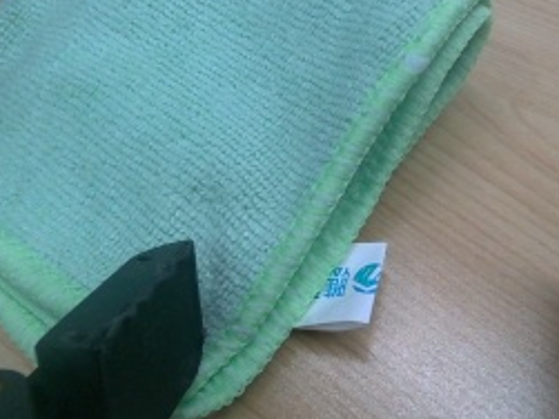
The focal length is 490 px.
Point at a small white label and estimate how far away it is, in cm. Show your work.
Pixel: (350, 284)
Endpoints: (328, 331), (385, 243)
Span in the image = √((385 − 328)² + (331 − 243)²) = 105 px
Physical span ≈ 2.2 cm
Distance from the camera = focal length × physical span / span in the image = 490 × 2.2 / 105 = 10.3 cm
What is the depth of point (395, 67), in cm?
9.5
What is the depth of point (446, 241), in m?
0.113
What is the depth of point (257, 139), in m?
0.103
